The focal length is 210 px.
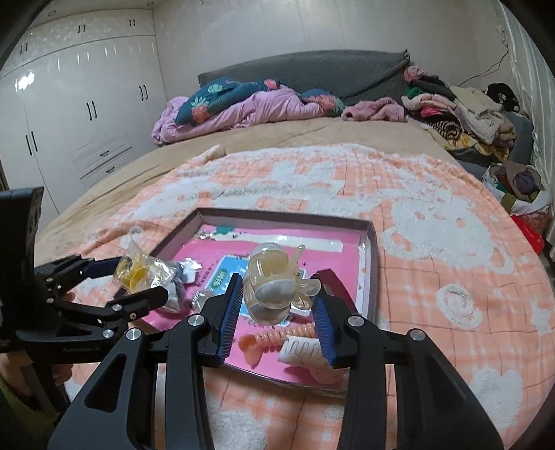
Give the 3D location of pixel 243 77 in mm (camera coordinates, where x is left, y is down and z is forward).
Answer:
(340, -1488, 1752)

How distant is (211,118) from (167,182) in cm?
95.9

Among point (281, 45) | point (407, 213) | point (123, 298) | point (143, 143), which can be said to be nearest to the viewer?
point (123, 298)

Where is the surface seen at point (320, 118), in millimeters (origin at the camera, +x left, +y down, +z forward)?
(-285, -708, 1269)

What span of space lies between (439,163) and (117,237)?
89.1 centimetres

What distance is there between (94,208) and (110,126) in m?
1.789

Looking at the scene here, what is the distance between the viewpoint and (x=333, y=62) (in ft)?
4.747

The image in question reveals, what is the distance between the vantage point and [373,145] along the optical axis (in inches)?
27.62

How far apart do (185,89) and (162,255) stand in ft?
9.014

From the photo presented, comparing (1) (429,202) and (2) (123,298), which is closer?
(2) (123,298)

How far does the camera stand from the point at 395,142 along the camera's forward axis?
0.709 m

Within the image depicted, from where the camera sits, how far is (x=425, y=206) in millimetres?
345

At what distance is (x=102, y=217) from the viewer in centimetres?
53.6

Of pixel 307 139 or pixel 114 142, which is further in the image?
pixel 114 142

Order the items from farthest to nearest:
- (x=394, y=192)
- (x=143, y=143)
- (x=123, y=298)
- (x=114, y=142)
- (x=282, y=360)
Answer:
(x=143, y=143)
(x=114, y=142)
(x=394, y=192)
(x=282, y=360)
(x=123, y=298)

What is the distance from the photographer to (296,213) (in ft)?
1.046

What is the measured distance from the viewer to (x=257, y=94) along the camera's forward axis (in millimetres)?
1297

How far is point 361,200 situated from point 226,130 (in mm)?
1312

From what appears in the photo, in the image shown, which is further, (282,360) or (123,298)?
(282,360)

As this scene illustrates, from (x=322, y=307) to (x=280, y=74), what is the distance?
2123mm

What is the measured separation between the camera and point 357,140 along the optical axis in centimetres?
76.1

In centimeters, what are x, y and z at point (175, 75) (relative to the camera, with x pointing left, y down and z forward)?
(131.9, -195.9, 203.9)

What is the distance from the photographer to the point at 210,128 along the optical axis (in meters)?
1.369
